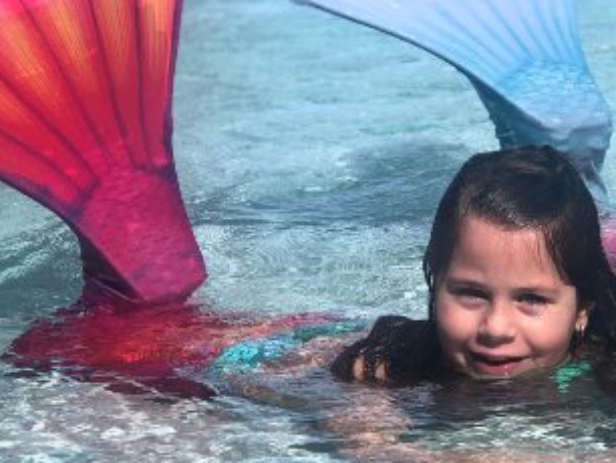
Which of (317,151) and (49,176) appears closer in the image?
(49,176)

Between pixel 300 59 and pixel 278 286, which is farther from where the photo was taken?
pixel 300 59

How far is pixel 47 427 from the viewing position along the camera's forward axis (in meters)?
4.16

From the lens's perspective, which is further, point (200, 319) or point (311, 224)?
point (311, 224)

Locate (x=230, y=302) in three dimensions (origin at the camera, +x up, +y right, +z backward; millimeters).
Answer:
(-161, -175, -5000)

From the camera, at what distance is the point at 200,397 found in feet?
13.8

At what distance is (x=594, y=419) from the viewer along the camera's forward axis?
3.85m

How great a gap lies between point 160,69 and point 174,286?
464mm

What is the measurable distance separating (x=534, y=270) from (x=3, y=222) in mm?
2625

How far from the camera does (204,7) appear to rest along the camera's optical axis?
9.77 meters

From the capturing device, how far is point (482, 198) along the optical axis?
3.73 metres

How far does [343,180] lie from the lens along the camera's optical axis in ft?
20.9

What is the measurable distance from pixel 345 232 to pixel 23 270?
0.83 meters

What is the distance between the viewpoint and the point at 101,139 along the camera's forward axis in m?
4.55

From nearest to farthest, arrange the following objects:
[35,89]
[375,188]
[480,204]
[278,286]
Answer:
[480,204], [35,89], [278,286], [375,188]

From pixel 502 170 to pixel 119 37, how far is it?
1.07 m

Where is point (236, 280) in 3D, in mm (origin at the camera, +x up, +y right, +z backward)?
(-117, -170, -5262)

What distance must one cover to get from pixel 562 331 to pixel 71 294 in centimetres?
168

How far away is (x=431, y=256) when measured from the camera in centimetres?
386

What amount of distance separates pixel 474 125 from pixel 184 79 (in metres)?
1.50

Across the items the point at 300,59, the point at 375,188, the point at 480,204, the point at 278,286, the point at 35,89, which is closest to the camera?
the point at 480,204

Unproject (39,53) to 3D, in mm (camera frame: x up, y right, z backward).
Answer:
(355, -535, -4428)

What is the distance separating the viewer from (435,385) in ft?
13.0
